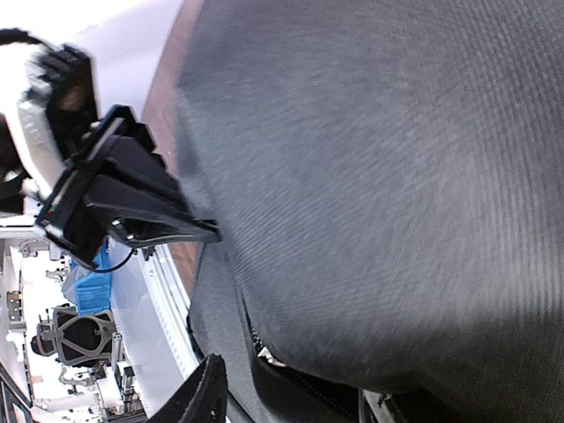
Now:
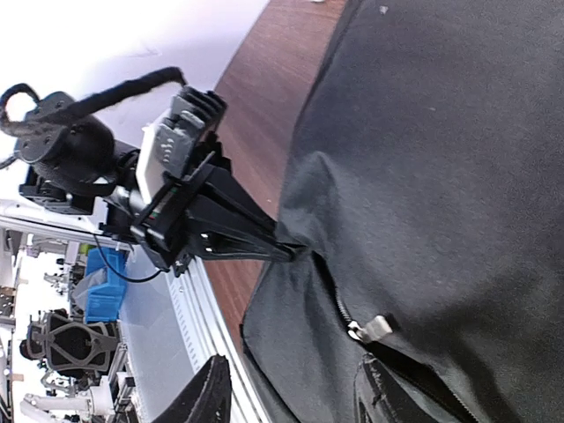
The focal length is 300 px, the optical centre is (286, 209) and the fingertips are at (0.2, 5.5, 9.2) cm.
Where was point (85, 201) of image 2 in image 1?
[4, 203]
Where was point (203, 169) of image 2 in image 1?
[105, 142]
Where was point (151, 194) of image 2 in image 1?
[49, 183]
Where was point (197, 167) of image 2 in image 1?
[99, 141]
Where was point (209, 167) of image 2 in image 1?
[112, 139]
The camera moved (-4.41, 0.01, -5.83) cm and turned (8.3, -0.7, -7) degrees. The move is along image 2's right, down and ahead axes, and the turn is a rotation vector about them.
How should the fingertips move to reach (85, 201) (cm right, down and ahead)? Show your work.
Same point in image 1: (4, 203)
Lens distortion: too large to triangulate
Depth by eye ≈ 24.2 cm
Right of the camera ≈ -19.3 cm
Down from the camera ≈ -0.8 cm
Offset = (right, down, depth) − fingertips = (-19.3, -0.8, 24.2) − (0.2, 5.5, 9.2) = (-19.5, -6.3, 15.0) cm
Between the fingers? no
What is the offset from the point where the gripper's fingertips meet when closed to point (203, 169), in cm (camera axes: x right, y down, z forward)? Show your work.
Same point in image 1: (105, 142)
Lens distortion: too large to triangulate
Depth by eye ≈ 21.5 cm
Right of the camera ≈ -6.2 cm
Down from the camera ≈ -3.0 cm
Offset = (right, down, depth) − fingertips = (-6.2, -3.0, 21.5) − (0.2, 5.5, 9.2) = (-6.4, -8.5, 12.3) cm
Between the fingers? no
